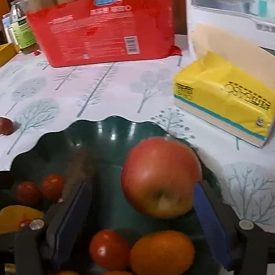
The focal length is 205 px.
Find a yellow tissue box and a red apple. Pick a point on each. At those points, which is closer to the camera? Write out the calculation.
Yellow tissue box: at (230, 98), depth ≈ 20.9 cm
Red apple: at (161, 175), depth ≈ 14.3 cm
Depths: 14.3 < 20.9
Closer: red apple
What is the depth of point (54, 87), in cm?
36.6
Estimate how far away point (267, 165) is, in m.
0.198
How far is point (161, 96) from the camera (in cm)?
30.1
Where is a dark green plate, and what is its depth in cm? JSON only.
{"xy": [106, 134], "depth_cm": 23.7}
